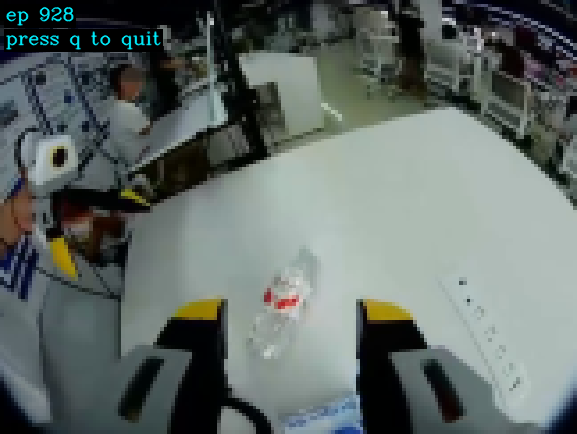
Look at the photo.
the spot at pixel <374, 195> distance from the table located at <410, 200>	2.9 inches
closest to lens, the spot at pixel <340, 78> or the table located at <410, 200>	The table located at <410, 200>
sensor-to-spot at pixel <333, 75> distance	127.0 inches
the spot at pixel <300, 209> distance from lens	16.3 inches
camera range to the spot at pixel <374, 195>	15.8 inches
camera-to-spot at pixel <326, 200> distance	16.4 inches
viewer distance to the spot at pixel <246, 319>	11.6 inches
